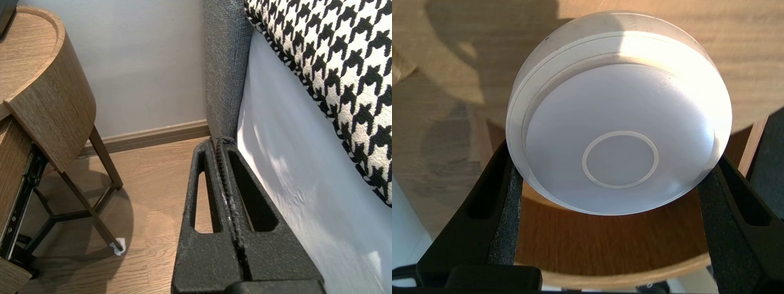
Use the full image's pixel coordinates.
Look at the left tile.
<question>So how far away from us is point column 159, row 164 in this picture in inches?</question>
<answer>41.1 inches</answer>
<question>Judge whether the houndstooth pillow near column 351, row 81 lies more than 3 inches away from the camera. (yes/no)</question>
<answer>yes</answer>
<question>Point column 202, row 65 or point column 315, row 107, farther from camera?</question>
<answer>point column 202, row 65</answer>
